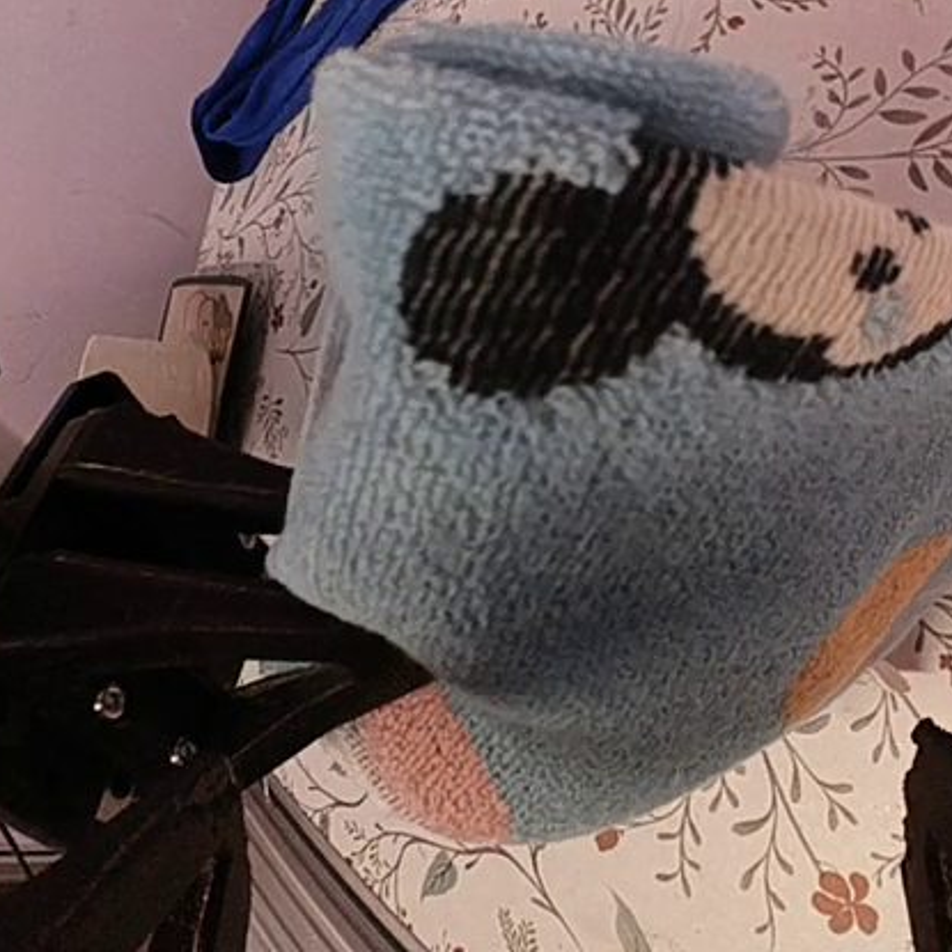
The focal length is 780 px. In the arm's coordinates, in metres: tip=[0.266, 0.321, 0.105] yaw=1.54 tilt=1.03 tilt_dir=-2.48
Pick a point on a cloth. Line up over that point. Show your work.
Cloth: at (677, 411)
Spot straight below the gripper: (651, 777)
Offset right in the image ≈ 0.035 m
Offset up in the image ≈ 0.042 m
Image right, in the arm's axes = (cos(yaw), sin(yaw)) = (cos(1.54), sin(1.54)) = (0.031, 1.000)
Image up, in the arm's axes = (-sin(yaw), cos(yaw)) = (-1.000, 0.031)
Move = offset right * image right + offset up * image up = 0.035 * (0.031, 1.000) + 0.042 * (-1.000, 0.031) = (-0.041, 0.036) m
Goal = tip + move = (0.266, 0.321) + (-0.041, 0.036) = (0.225, 0.357) m
Length of the move = sqrt((-0.041)^2 + 0.036^2) = 0.055 m
Lined up already (within 0.02 m)? 0.055 >= 0.02, so no
